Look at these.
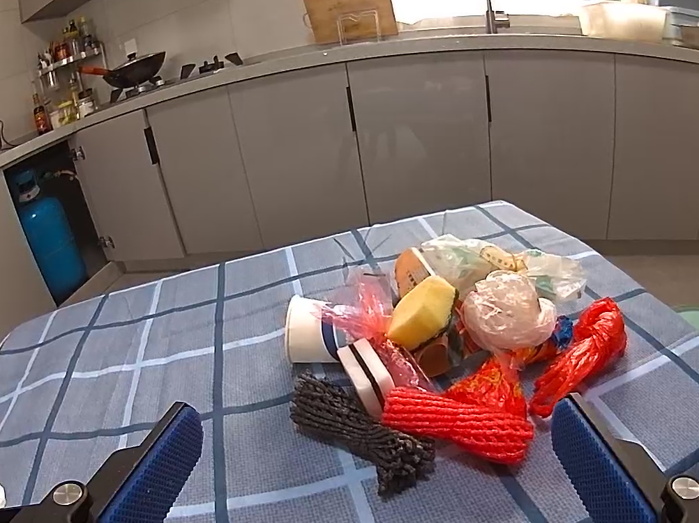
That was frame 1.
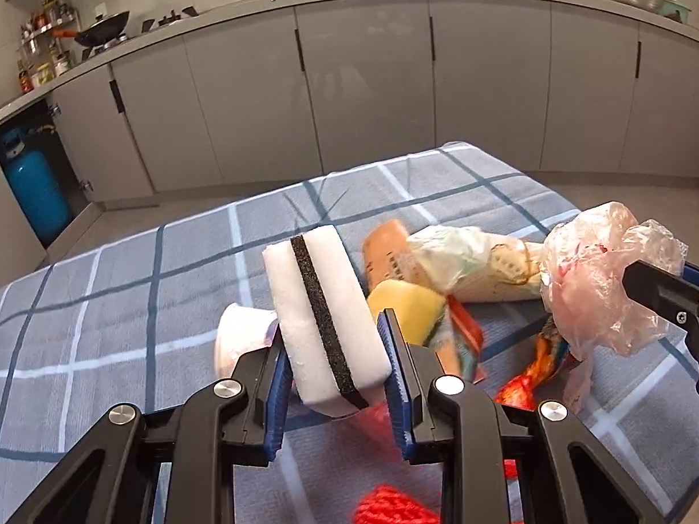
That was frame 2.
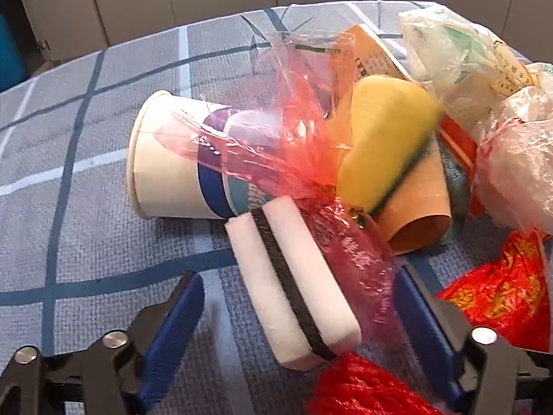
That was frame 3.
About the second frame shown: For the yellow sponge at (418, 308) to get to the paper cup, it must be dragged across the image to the left.
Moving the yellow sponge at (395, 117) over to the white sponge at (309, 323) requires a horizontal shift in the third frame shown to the left.
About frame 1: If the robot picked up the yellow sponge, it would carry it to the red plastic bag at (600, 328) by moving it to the right in the frame.
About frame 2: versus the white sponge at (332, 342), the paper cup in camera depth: farther
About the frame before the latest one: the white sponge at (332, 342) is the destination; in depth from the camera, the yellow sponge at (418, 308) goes closer
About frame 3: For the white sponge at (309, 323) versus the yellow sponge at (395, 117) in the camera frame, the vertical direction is down.
